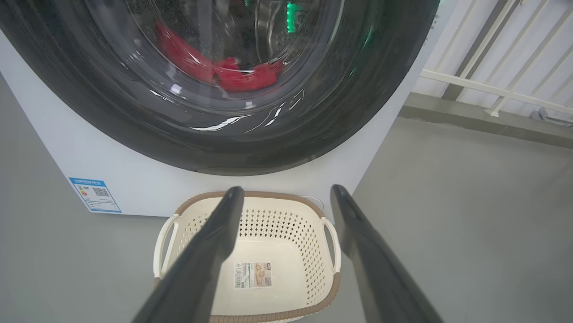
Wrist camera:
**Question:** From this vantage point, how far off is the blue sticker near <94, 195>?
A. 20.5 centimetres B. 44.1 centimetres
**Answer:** B

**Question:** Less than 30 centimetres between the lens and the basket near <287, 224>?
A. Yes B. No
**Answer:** B

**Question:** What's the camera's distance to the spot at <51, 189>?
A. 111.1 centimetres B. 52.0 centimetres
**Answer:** B

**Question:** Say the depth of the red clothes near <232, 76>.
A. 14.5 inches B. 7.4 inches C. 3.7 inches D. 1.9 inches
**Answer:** A

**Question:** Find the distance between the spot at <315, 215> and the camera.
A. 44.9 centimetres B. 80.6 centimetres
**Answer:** A

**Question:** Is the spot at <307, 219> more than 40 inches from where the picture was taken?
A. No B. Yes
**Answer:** A

